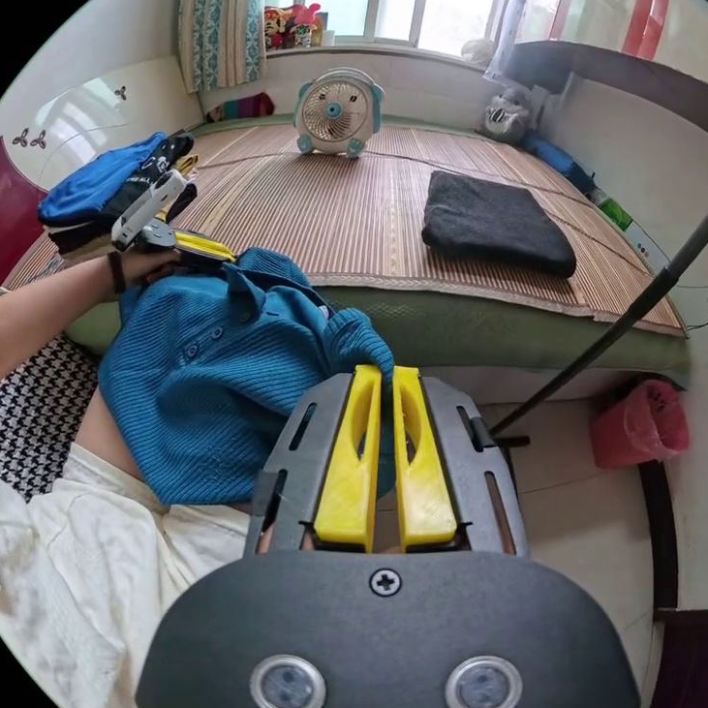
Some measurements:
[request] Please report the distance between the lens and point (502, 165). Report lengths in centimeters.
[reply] 83.7
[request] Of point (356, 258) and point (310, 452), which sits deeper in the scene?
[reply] point (356, 258)
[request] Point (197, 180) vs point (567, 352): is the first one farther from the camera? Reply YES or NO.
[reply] YES
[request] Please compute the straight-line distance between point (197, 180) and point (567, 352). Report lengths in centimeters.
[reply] 111.3
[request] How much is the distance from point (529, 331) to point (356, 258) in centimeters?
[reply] 33.0
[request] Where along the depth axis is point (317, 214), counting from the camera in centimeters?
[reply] 54.5
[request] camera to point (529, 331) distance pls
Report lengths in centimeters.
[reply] 41.2
